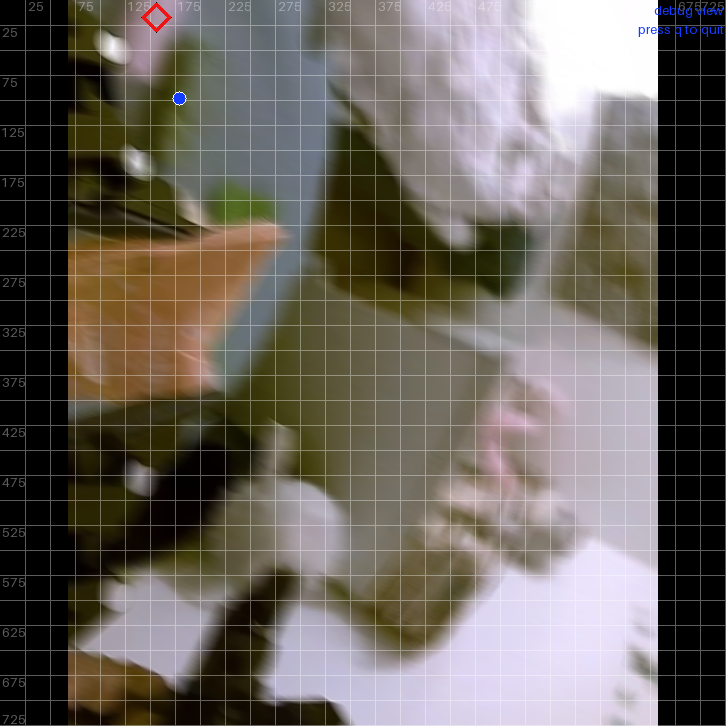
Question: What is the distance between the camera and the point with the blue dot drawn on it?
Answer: 6.9in

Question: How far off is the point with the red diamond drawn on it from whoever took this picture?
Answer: 5.0in

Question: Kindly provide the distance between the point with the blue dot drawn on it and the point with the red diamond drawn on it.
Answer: 2.2in

